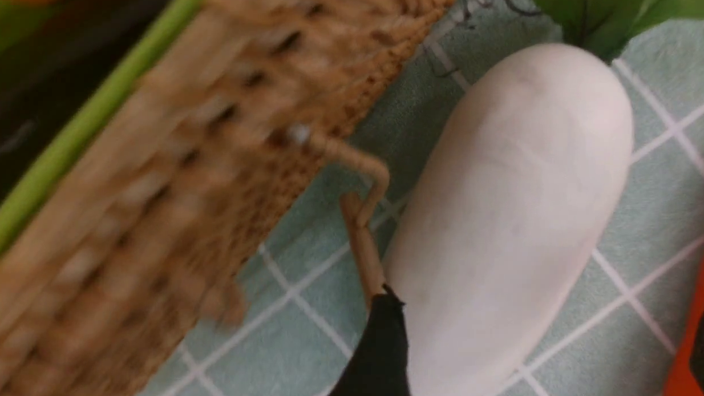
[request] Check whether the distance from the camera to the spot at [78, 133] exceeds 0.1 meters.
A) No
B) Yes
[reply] A) No
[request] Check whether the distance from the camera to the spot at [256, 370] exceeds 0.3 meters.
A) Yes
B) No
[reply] B) No
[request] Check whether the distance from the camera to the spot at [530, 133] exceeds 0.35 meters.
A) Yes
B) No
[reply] B) No
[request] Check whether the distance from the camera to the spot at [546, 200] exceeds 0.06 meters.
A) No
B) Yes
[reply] B) Yes
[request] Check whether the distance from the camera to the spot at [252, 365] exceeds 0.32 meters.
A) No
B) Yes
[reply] A) No
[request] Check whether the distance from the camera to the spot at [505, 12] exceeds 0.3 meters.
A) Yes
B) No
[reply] B) No
